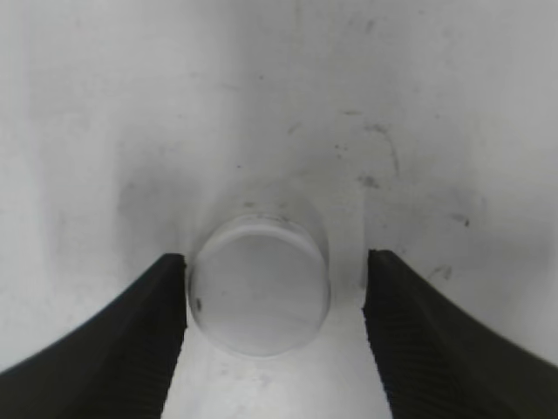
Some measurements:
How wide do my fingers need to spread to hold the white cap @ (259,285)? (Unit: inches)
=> 1.5 inches.
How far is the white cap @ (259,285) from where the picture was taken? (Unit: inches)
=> 4.4 inches.
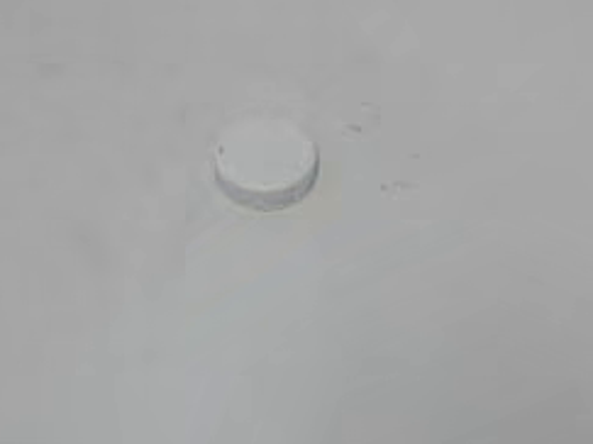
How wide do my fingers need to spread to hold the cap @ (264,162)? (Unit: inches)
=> 1.6 inches.
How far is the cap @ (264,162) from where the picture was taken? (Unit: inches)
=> 18.2 inches.
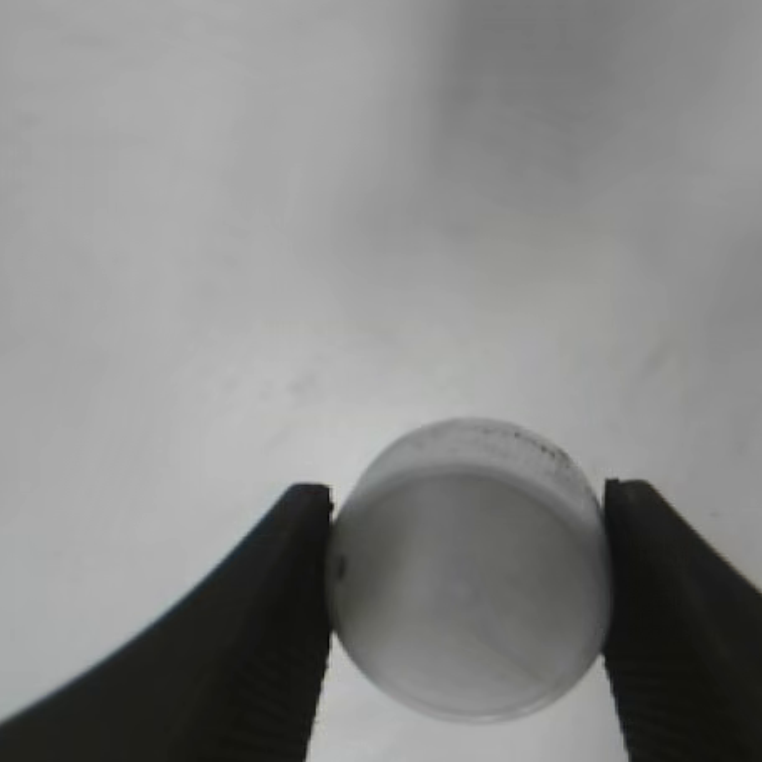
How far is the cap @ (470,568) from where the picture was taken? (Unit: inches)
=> 4.1 inches.
